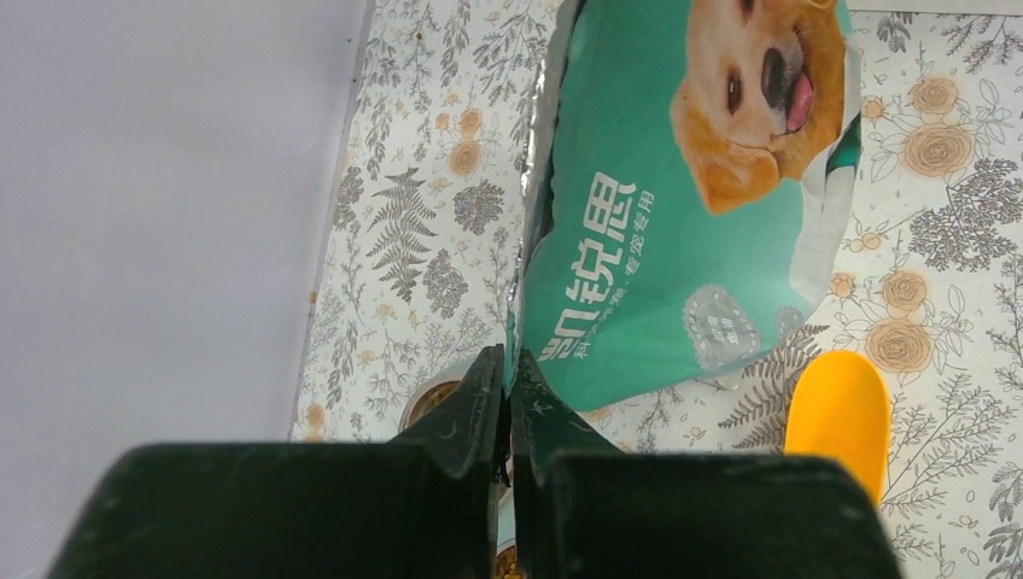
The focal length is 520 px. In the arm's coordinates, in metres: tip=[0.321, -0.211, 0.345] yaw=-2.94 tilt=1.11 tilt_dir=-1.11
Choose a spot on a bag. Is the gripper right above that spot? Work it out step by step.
Bag: at (697, 169)
Spot straight below the gripper: (692, 376)
Gap right in the picture ≈ 0.050 m
Gap up in the picture ≈ 0.067 m
Picture right, in the arm's axes = (cos(yaw), sin(yaw)) = (cos(-2.94), sin(-2.94)) = (-0.980, -0.200)
Picture up, in the arm's axes = (-sin(yaw), cos(yaw)) = (0.200, -0.980)
Move = gap right · picture right + gap up · picture up = 0.050 · (-0.980, -0.200) + 0.067 · (0.200, -0.980) = (-0.036, -0.076) m
Goal = tip + move = (0.321, -0.211) + (-0.036, -0.076) = (0.285, -0.287) m
Distance to move = √((-0.036)² + (-0.076)²) = 0.084 m
Lined up (within 0.02 m)? 0.084 ≥ 0.02, so no
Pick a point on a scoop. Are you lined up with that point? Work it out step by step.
Scoop: at (840, 413)
Spot straight below the gripper: (692, 376)
Gap right in the picture ≈ 0.103 m
Gap up in the picture ≈ -0.027 m
Picture right, in the arm's axes = (cos(yaw), sin(yaw)) = (cos(-2.94), sin(-2.94)) = (-0.980, -0.200)
Picture up, in the arm's axes = (-sin(yaw), cos(yaw)) = (0.200, -0.980)
Move = gap right · picture right + gap up · picture up = 0.103 · (-0.980, -0.200) + (-0.027) · (0.200, -0.980) = (-0.106, 0.006) m
Goal = tip + move = (0.321, -0.211) + (-0.106, 0.006) = (0.215, -0.205) m
Distance to move = √((-0.106)² + 0.006²) = 0.106 m
Lined up (within 0.02 m)? 0.106 ≥ 0.02, so no
